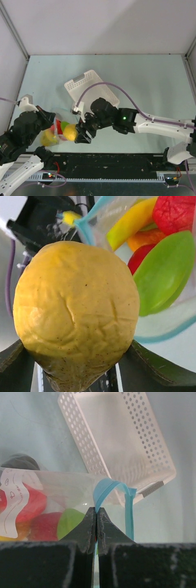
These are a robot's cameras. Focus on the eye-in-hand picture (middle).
<question>Depth estimate for the yellow lemon at column 76, row 308, please. Use cm. No need to be exact.</question>
<answer>In this image, the depth of the yellow lemon at column 76, row 308 is roughly 9 cm.</answer>
<question>What's the minimum gripper opening that fits around the yellow lemon at column 76, row 308? Use cm. No need to be exact.</question>
<answer>The width across the yellow lemon at column 76, row 308 works out to 6 cm.</answer>
